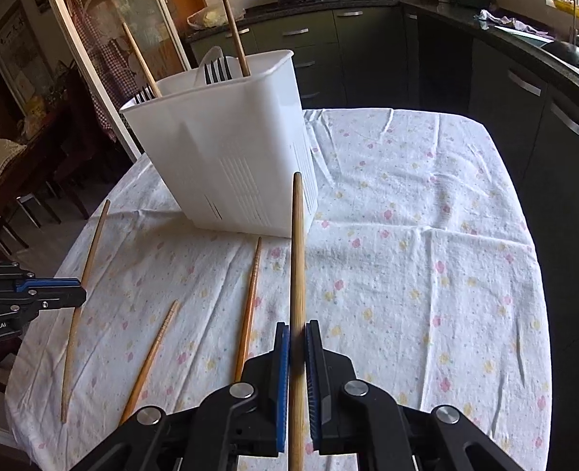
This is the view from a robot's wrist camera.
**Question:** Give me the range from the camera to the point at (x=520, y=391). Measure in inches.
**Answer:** 5.4 in.

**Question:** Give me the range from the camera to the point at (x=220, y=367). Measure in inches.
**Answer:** 8.2 in.

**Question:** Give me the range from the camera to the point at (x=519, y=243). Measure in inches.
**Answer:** 8.4 in.

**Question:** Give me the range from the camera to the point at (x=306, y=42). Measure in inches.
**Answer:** 57.6 in.

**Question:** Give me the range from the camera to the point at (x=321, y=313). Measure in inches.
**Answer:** 8.7 in.

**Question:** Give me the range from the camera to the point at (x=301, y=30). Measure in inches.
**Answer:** 55.3 in.

